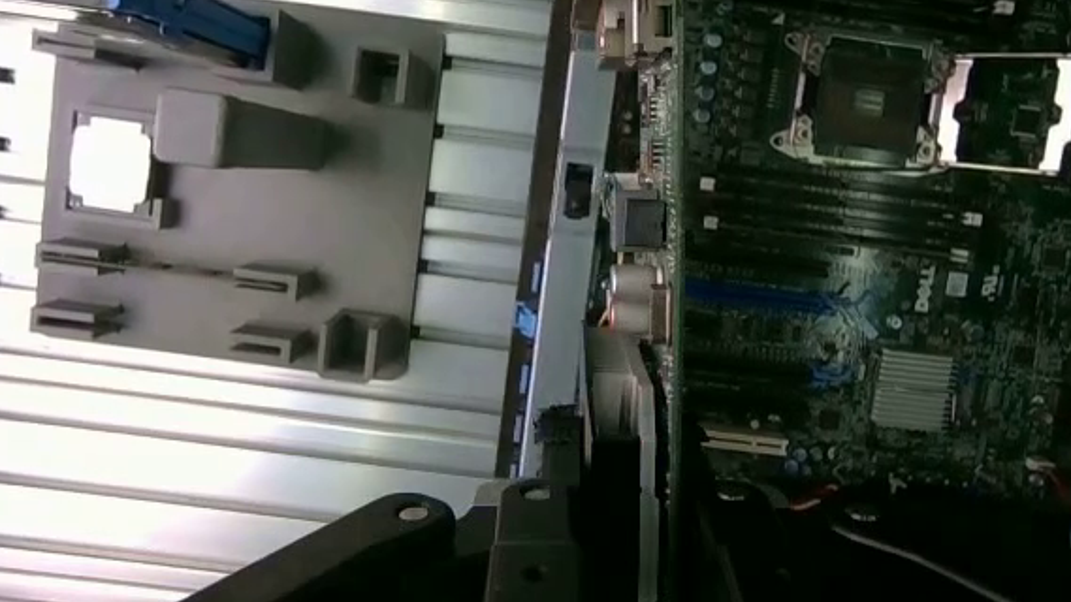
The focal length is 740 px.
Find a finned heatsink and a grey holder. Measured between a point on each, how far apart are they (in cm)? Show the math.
Finned heatsink: pixel (913, 386), depth ≈ 41.8 cm
Grey holder: pixel (223, 217), depth ≈ 42.6 cm
Difference in the image plane ≈ 40.7 cm
Depth difference = 42.6 - 41.8 = 0.8 cm
Distance = sqrt(difference in the image plane^2 + depth difference^2) = sqrt(40.7^2 + 0.8^2) = 40.7 cm
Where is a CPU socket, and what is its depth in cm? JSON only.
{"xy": [864, 102], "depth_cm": 40.9}
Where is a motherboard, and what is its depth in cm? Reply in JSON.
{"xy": [879, 273], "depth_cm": 41.8}
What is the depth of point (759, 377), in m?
0.422
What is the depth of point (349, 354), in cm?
40.9
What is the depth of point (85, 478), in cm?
44.5
